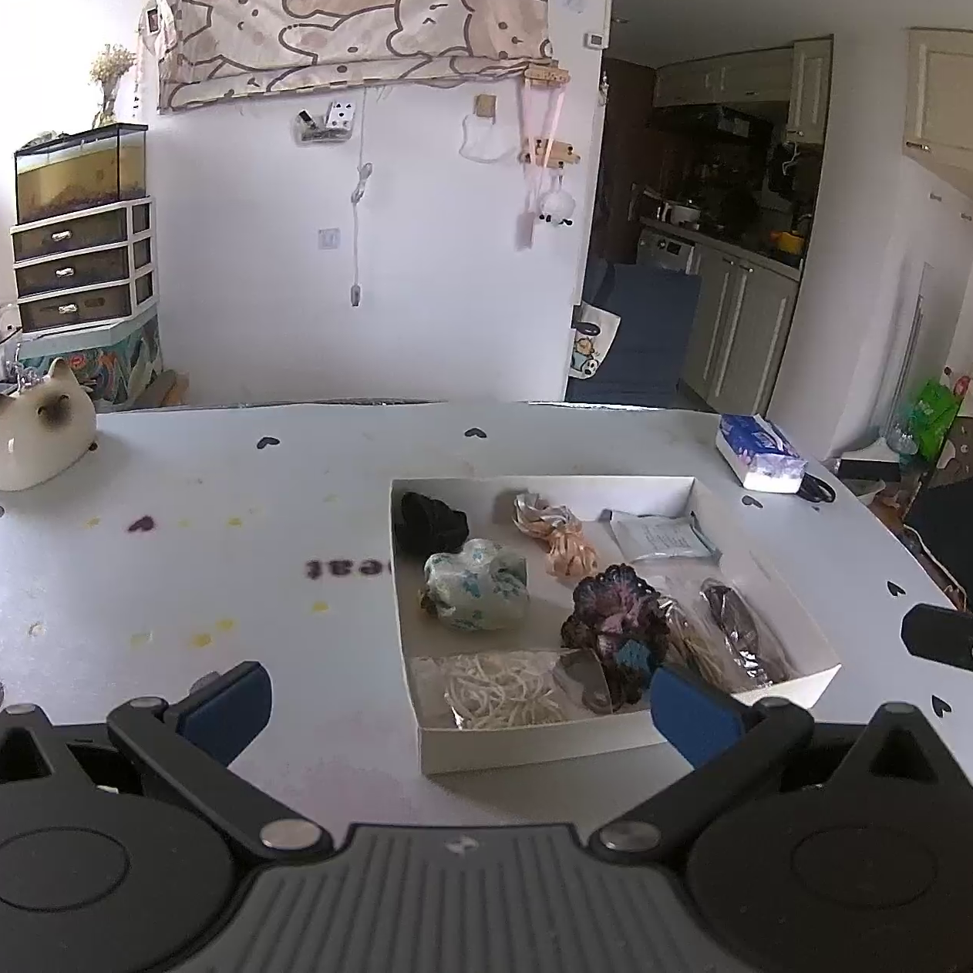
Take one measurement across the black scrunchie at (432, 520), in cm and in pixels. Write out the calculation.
Actual span ≈ 6.8 cm
Edge pixels: (392, 526), (469, 526)
Span in the image = 469 - 392 = 77 px
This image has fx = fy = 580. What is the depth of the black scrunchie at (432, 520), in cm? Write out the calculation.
Depth = focal length * actual span / span in the image = 580 * 6.8 / 77 = 51.2 cm
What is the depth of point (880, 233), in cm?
136.1
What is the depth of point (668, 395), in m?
1.763
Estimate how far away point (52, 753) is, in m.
0.068
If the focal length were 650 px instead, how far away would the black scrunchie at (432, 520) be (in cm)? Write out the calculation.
Depth = focal length * actual span / span in the image = 650 * 6.8 / 77 = 57.4 cm
